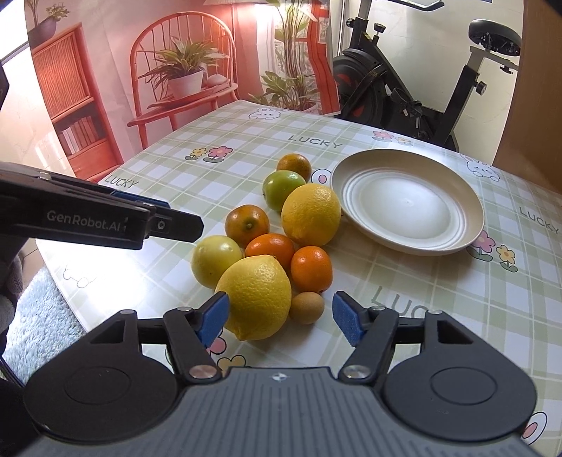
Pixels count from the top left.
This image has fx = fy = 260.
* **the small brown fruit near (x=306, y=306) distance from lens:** 183 millimeters.
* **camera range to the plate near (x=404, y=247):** 214 millimeters.
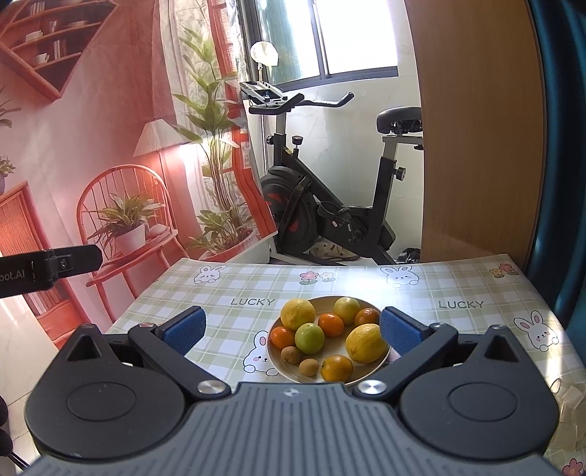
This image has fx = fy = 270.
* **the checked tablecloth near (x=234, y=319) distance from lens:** 489 millimeters.
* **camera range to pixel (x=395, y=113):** 750 millimeters.
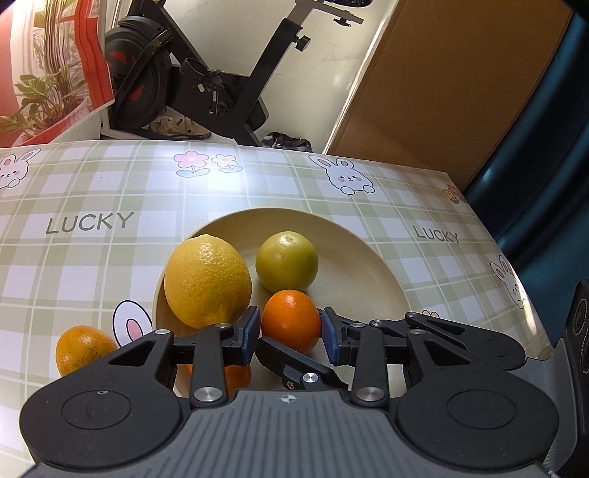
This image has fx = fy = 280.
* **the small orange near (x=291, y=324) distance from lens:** 140 millimeters.
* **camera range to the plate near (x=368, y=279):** 229 millimeters.
